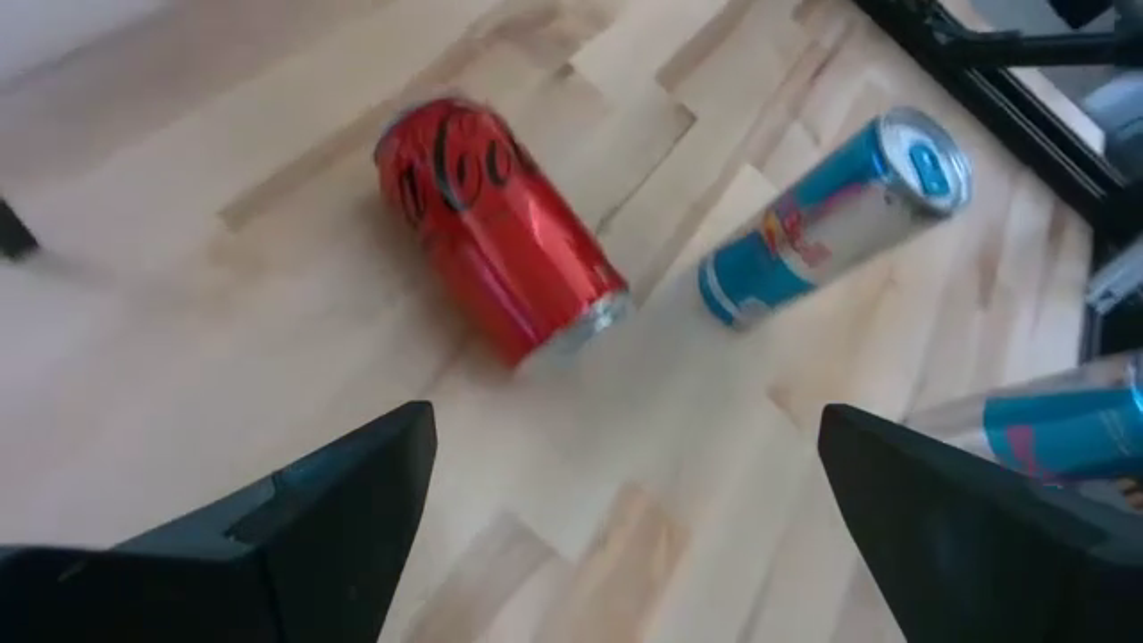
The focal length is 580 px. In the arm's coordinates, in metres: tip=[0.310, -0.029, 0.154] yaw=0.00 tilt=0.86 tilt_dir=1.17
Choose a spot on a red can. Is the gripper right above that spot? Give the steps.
Red can: at (538, 286)
Going straight down, the gripper lands at: (443, 515)
Gap right in the image ≈ 0.017 m
Gap up in the image ≈ 0.083 m
Image right, in the arm's axes = (cos(yaw), sin(yaw)) = (cos(0.00), sin(0.00)) = (1.000, 0.000)
Image up, in the arm's axes = (-sin(yaw), cos(yaw)) = (0.000, 1.000)
Move = gap right × image right + gap up × image up = 0.017 × (1.000, 0.000) + 0.083 × (0.000, 1.000) = (0.017, 0.083) m
Goal = tip + move = (0.310, -0.029) + (0.017, 0.083) = (0.327, 0.054) m
Length of the move = √(0.017² + 0.083²) = 0.085 m
Lined up (within 0.02 m)? 0.085 ≥ 0.02, so no
